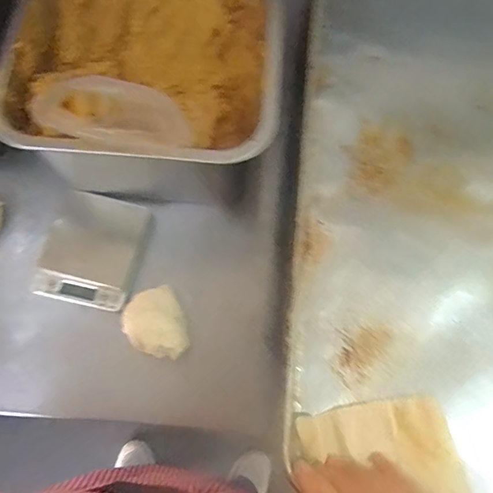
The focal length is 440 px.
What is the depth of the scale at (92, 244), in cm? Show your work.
Edges: (107, 197), (80, 305)
Physical size ≈ 12.8 cm
Size in the image = √((107 - 80)² + (305 - 197)²) = 111 px
Distance from the camera = focal length · physical size / size in the image = 440 · 12.8 / 111 = 50.7 cm
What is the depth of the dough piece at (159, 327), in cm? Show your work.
Edges: (162, 285), (162, 358)
Physical size ≈ 7.6 cm
Size in the image = 358 - 285 = 73 px
Distance from the camera = focal length · physical size / size in the image = 440 · 7.6 / 73 = 45.8 cm
